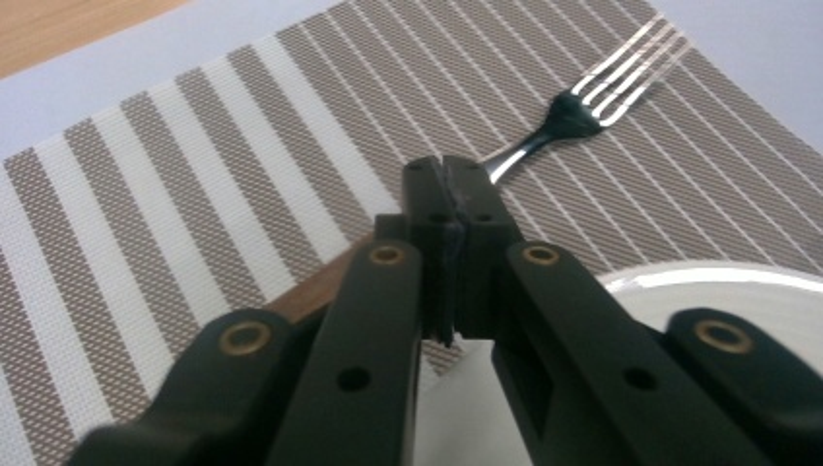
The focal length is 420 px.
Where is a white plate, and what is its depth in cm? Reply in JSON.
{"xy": [466, 430], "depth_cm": 10.2}
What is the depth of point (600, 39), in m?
0.185
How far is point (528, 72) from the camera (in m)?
0.177
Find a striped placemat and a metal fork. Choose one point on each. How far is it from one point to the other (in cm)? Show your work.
Striped placemat: pixel (181, 206), depth ~ 14.9 cm
Metal fork: pixel (587, 107), depth ~ 16.8 cm
Difference across the image ~ 15.8 cm
Depth difference = 16.8 - 14.9 = 1.9 cm
Total distance = sqrt(difference across the image**2 + depth difference**2) = sqrt(15.8**2 + 1.9**2) = 15.9 cm
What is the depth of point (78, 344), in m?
0.132
